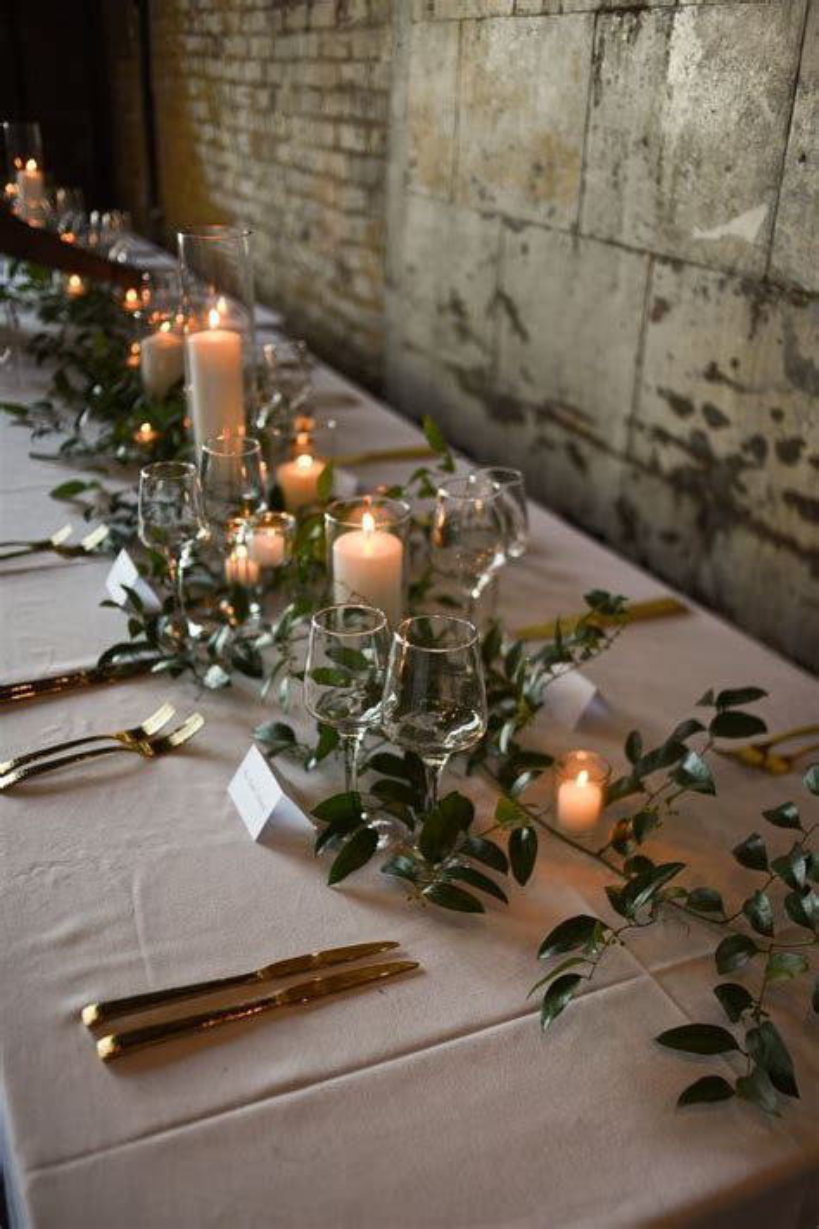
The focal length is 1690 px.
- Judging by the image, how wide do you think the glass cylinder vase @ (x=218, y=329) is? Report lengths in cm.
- ~8.2 cm.
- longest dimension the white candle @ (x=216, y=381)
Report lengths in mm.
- ~148 mm.
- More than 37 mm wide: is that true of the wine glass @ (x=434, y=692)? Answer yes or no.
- Yes.
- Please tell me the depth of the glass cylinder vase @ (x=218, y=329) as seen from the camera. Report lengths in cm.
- ~201.7 cm.
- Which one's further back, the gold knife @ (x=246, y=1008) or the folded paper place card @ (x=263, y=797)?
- The folded paper place card.
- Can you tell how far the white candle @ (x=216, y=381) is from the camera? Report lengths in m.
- ~1.976 m.
